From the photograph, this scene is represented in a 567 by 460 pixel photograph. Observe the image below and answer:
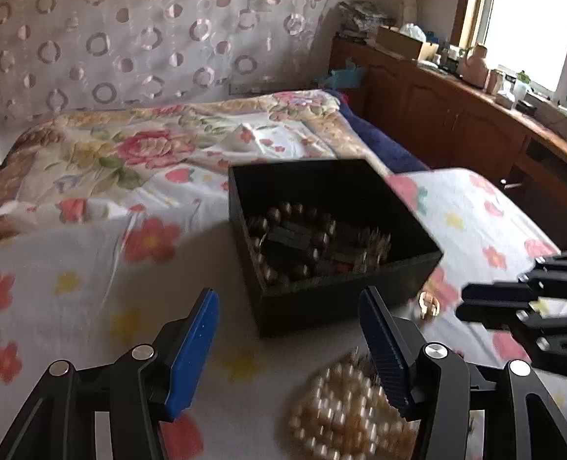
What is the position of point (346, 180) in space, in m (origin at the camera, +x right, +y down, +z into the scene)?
(0.058, -0.046, 0.274)

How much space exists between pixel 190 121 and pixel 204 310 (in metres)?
1.083

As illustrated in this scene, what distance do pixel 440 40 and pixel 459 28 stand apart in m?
0.167

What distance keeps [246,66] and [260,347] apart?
6.521 ft

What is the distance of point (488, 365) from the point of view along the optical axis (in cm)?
17.9

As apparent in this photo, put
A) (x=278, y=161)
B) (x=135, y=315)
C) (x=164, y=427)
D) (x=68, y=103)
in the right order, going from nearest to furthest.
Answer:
(x=164, y=427)
(x=135, y=315)
(x=278, y=161)
(x=68, y=103)

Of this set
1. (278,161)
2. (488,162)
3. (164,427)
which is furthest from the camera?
(488,162)

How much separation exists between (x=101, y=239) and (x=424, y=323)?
282 mm

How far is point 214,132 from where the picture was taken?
0.978 m

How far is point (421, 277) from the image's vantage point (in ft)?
0.645

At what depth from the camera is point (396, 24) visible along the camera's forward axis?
163.8 centimetres

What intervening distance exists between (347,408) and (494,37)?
2.130 metres

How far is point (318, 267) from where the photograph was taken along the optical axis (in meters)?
0.216

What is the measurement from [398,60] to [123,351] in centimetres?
181.1

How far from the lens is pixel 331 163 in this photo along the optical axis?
0.262m

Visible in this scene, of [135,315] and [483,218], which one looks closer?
[135,315]

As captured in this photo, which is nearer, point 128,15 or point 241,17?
point 128,15

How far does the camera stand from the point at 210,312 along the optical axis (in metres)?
0.106

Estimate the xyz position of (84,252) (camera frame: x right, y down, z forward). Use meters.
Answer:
(-0.175, 0.022, 0.224)

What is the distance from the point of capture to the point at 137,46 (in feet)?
4.587

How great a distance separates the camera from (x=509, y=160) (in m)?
1.028

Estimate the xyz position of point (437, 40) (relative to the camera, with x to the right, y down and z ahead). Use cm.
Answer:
(99.3, -121.5, 147.5)

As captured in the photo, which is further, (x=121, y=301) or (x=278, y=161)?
(x=278, y=161)
